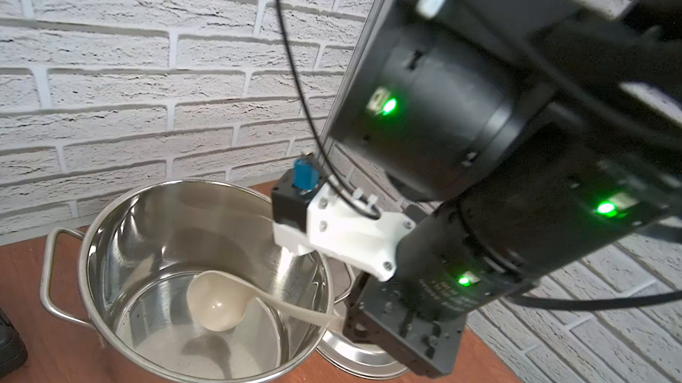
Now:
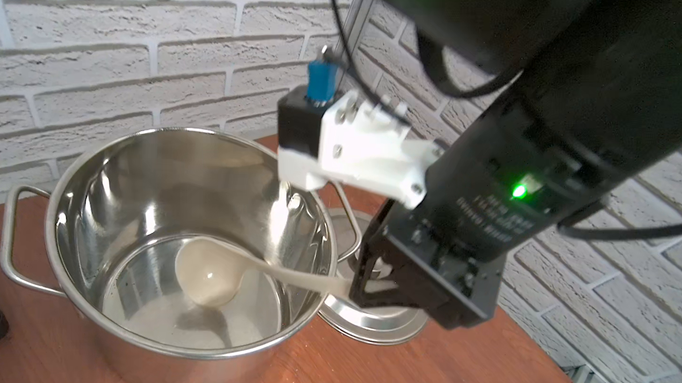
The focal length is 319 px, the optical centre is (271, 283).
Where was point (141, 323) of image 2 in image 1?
[150, 355]
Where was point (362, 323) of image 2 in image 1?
[357, 358]
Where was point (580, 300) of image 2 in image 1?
[559, 340]
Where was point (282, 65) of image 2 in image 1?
[284, 121]
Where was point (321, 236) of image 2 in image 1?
[321, 278]
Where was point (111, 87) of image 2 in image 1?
[132, 139]
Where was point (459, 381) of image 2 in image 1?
out of view
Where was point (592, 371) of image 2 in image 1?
out of view
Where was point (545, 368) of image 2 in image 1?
out of view
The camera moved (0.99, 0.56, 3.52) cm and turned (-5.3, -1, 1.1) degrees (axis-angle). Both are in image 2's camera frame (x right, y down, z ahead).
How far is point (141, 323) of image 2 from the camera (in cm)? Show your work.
Same point in image 1: (150, 355)
Lens distortion: small
Corrected for the turn = (150, 355) rotated by (5.3, 1, -1.1) degrees = (159, 326)
Shift in x = 159 - 141 = 18 px
Pixels from centre = 159 - 271 = -112 px
Depth = (focal length * move right - pixels from centre * move ahead) / shift = (319 * 0.99 - (-112) * 3.52) / 18 = (315.81 - (-394.24)) / 18 = 710.05 / 18 = 39.4 cm
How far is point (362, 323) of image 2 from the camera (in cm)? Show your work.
Same point in image 1: (357, 358)
Lens distortion: small
Corrected for the turn = (357, 358) rotated by (5.3, 1, -1.1) degrees = (363, 326)
Shift in y = 326 - 323 = 3 px, too small to triangulate
Depth ~ 48.3 cm
